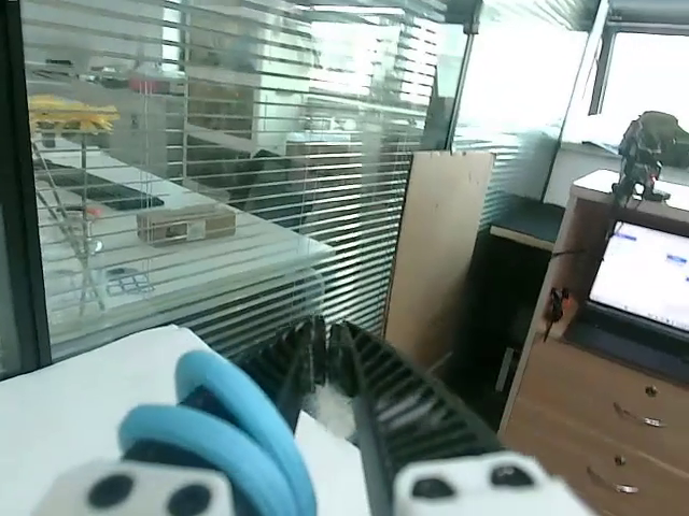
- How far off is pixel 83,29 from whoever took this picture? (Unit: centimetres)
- around 52.3 cm
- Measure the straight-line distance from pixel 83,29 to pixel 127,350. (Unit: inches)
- around 15.3 in
